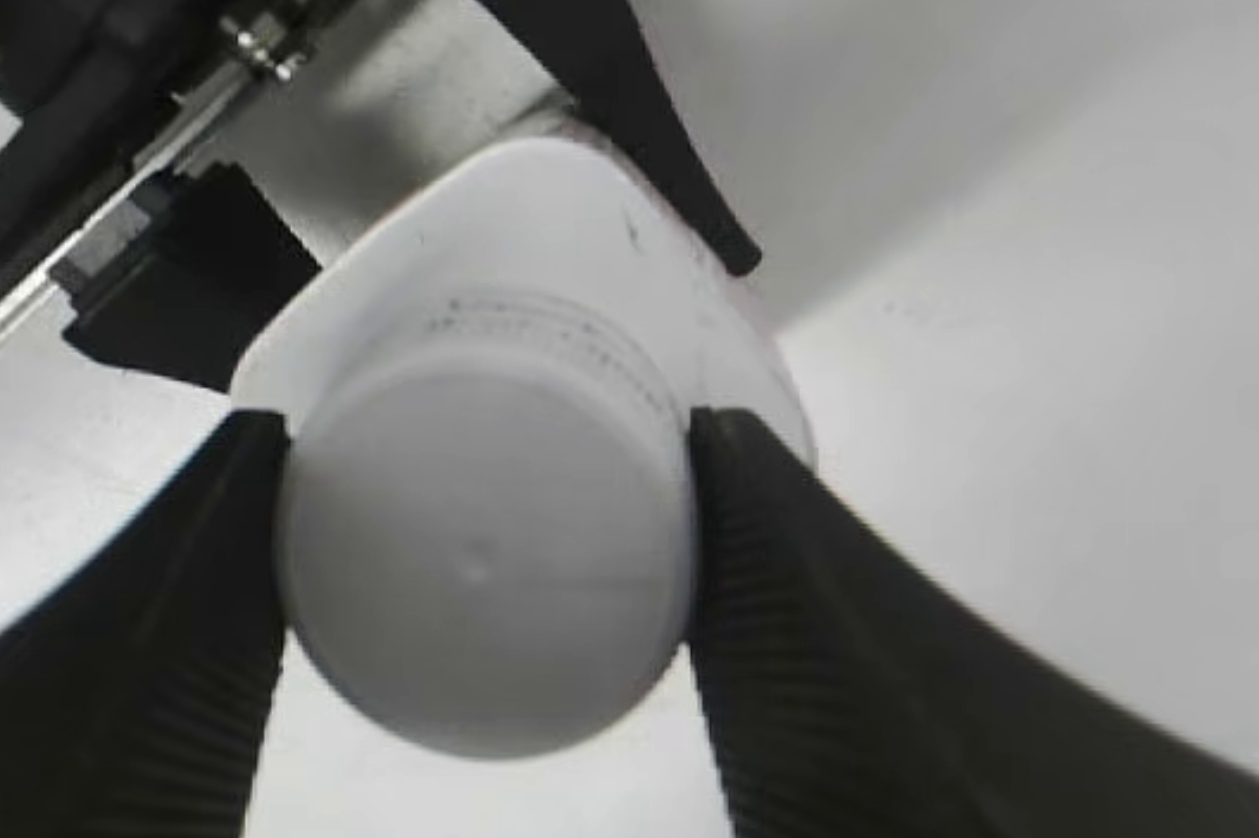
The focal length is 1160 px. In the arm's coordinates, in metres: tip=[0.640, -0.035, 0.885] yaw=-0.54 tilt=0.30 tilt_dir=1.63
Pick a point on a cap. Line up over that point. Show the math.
Cap: at (486, 546)
Spot straight below the gripper: (491, 495)
Offset right in the picture ~ 0.004 m
Offset up in the picture ~ 0.006 m (as if seen from straight overhead; perspective puts the point's pixel below the landing spot)
Picture right, in the arm's axes = (cos(yaw), sin(yaw)) = (cos(-0.54), sin(-0.54)) = (0.858, -0.514)
Picture up, in the arm's axes = (-sin(yaw), cos(yaw)) = (0.514, 0.858)
Move = offset right * picture right + offset up * picture up = 0.004 * (0.858, -0.514) + 0.006 * (0.514, 0.858) = (0.007, 0.003) m
Target = tip + move = (0.640, -0.035) + (0.007, 0.003) = (0.647, -0.032) m
Distance to move = sqrt(0.007**2 + 0.003**2) = 0.008 m
Lined up to begin with (within 0.02 m)? 0.008 < 0.02, so yes
